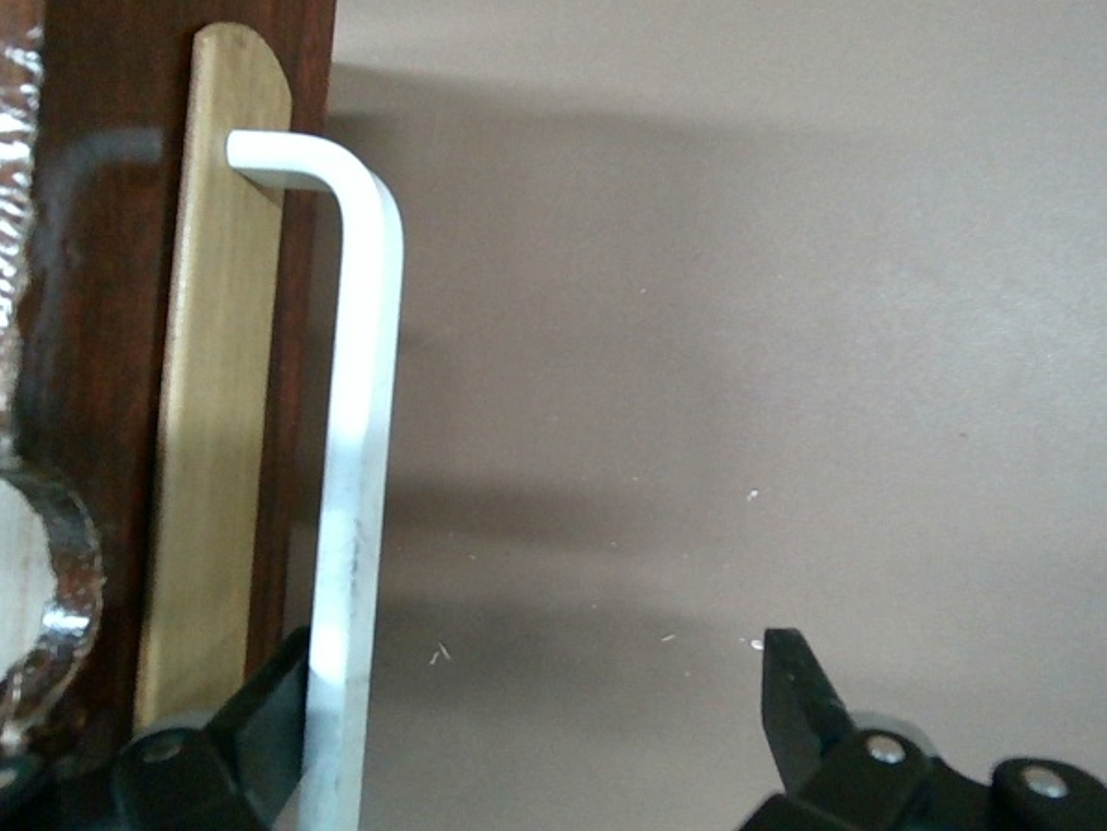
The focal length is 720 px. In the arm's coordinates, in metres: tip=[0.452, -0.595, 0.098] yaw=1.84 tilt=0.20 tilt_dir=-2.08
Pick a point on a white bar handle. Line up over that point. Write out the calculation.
White bar handle: at (352, 500)
Where the gripper would land: (611, 573)
Error right in the picture: about -0.025 m
Error up in the picture: about 0.042 m
Picture right, in the arm's axes = (cos(yaw), sin(yaw)) = (cos(1.84), sin(1.84)) = (-0.266, 0.964)
Picture up, in the arm's axes = (-sin(yaw), cos(yaw)) = (-0.964, -0.266)
Move = error right * picture right + error up * picture up = -0.025 * (-0.266, 0.964) + 0.042 * (-0.964, -0.266) = (-0.034, -0.035) m
Goal = tip + move = (0.452, -0.595) + (-0.034, -0.035) = (0.418, -0.630) m
Length of the move = sqrt((-0.034)^2 + (-0.035)^2) = 0.049 m
Lined up before moving (within 0.02 m)? 0.049 >= 0.02, so no
